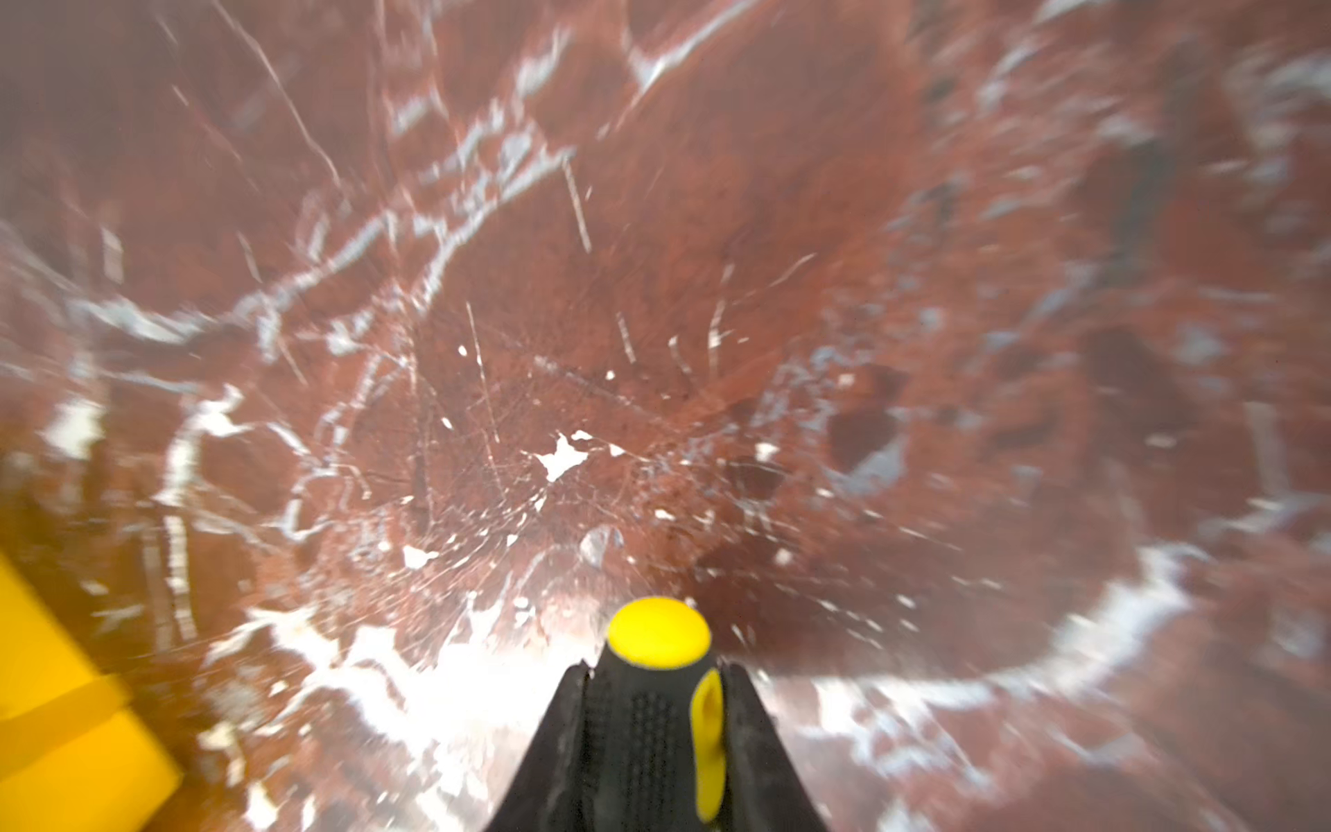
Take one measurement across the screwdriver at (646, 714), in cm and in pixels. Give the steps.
Real size: about 2.2 cm
Edge pixels: (584, 714), (724, 714)
Apparent size = 724 - 584 = 140 px
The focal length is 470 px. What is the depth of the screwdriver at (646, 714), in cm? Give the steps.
Depth = focal length * real size / apparent size = 470 * 2.2 / 140 = 7.4 cm
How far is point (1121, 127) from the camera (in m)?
0.099
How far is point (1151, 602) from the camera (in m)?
0.104
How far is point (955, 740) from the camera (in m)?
0.112
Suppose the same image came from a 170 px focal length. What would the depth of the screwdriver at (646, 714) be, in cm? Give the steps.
Depth = focal length * real size / apparent size = 170 * 2.2 / 140 = 2.7 cm
